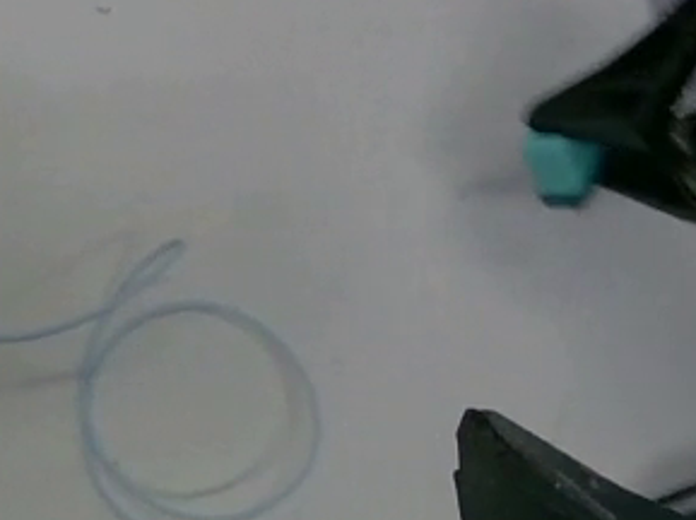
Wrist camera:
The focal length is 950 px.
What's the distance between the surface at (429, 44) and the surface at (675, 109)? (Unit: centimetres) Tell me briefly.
Estimated: 22.0 cm.

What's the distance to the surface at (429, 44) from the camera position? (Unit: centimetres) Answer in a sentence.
The camera is 63.6 cm from the surface at (429, 44).

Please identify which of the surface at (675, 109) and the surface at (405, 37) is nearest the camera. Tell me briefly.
The surface at (675, 109).

